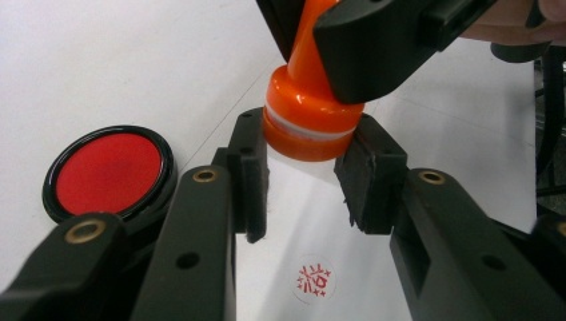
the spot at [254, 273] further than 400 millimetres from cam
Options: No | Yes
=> No
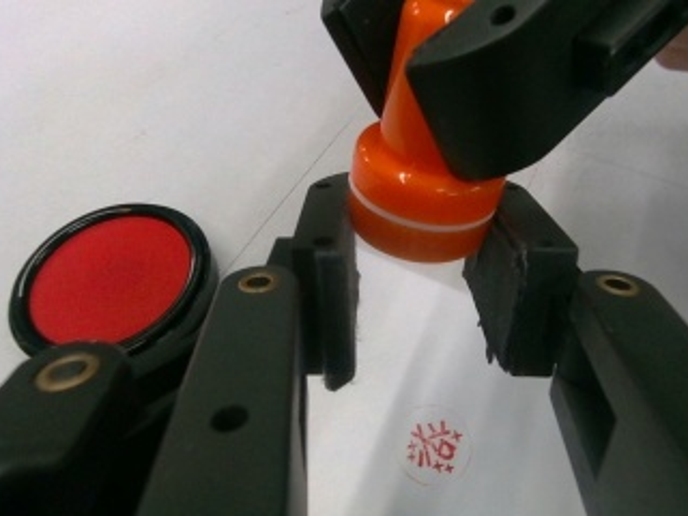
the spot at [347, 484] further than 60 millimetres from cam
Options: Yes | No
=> Yes
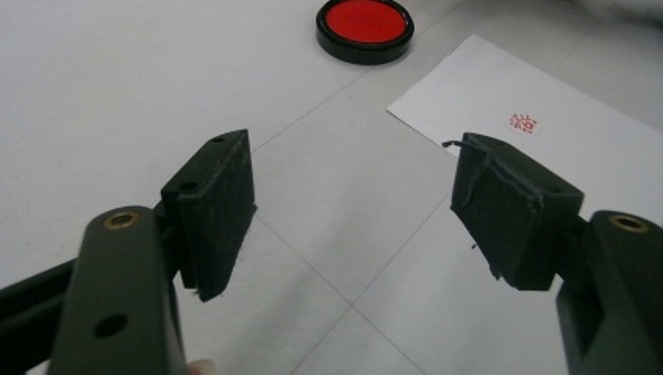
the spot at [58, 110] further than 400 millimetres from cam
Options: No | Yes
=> No
